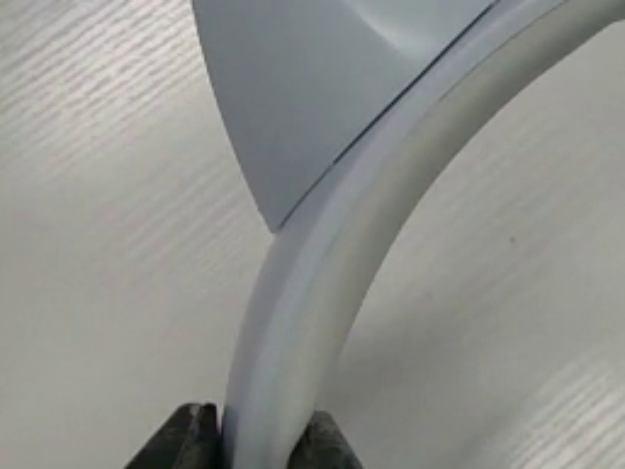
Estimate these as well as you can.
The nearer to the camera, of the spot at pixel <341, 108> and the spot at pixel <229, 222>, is the spot at pixel <341, 108>.
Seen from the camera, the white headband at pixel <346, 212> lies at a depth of 4.8 in.
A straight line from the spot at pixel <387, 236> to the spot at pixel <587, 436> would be 9.1 in long.
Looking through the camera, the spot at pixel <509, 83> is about 4.8 in away.
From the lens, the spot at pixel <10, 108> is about 11.9 in away.
